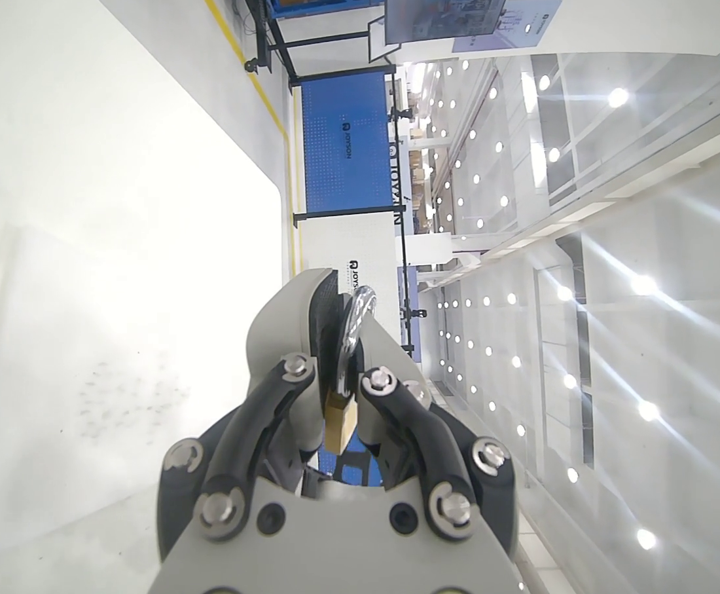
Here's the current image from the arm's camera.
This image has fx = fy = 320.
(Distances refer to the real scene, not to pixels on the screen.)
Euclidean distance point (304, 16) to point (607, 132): 4.2m
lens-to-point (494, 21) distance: 2.1m
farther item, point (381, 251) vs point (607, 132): point (607, 132)
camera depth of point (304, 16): 2.4m
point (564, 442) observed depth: 5.1m
